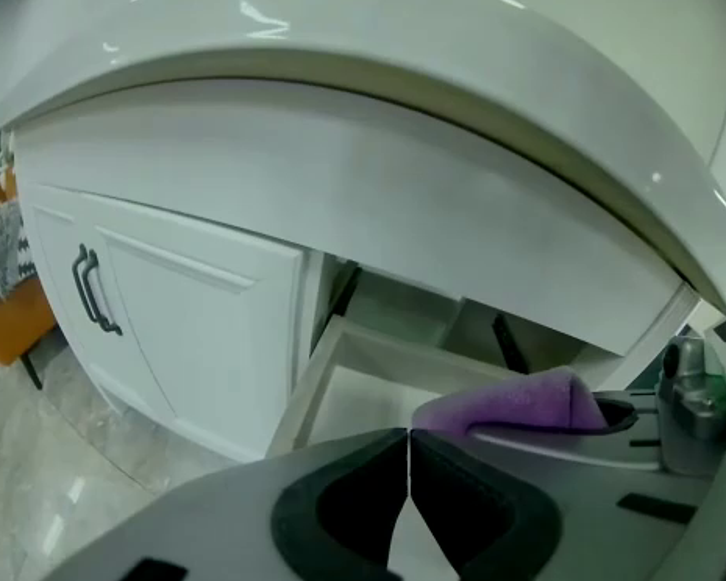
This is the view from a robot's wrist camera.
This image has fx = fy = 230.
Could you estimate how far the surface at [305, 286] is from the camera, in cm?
I'd say 17.0 cm.
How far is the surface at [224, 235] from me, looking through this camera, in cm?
It's 15.4 cm away.
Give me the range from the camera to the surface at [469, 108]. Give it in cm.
7.7 cm.
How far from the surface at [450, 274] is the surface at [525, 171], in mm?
Best guess: 71 mm.
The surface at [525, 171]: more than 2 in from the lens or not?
Yes.
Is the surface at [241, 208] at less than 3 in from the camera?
No.
